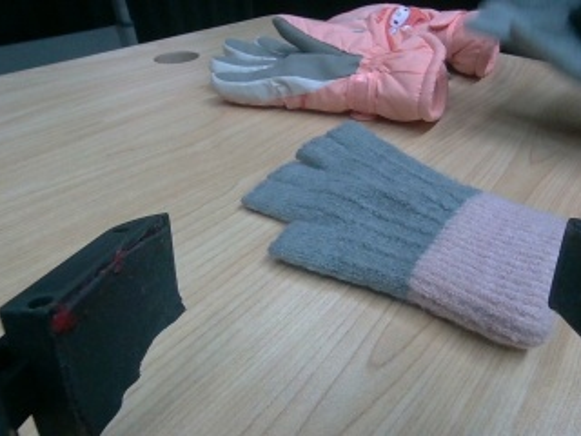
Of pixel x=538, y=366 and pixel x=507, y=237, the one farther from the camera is pixel x=507, y=237.
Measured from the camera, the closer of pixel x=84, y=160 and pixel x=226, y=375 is pixel x=226, y=375.
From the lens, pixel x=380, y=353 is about 0.14m away.
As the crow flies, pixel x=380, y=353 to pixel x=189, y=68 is 0.38m.
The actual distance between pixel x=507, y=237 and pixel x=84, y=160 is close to 0.26m.
